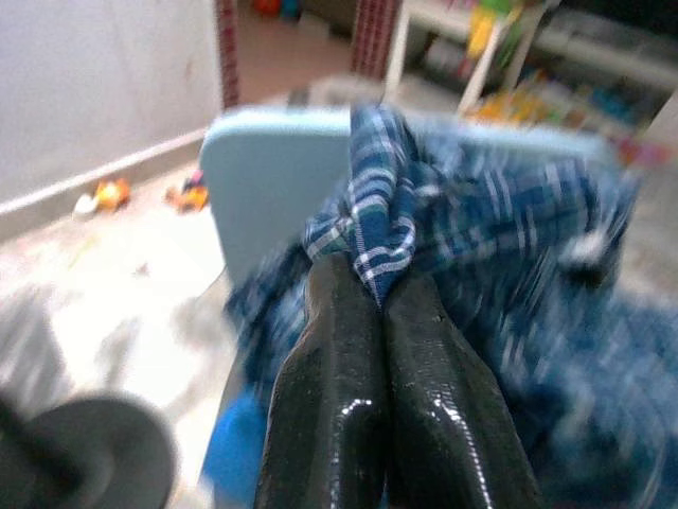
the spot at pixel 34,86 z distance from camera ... 942 mm.
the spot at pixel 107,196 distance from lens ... 1150 mm.
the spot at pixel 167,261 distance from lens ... 1086 mm.
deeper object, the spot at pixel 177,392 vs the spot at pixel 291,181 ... The spot at pixel 177,392.
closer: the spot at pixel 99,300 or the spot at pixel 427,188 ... The spot at pixel 427,188.
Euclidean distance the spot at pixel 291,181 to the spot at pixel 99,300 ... 818 mm.
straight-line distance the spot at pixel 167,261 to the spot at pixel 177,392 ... 359 mm.
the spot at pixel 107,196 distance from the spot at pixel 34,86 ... 305 mm.
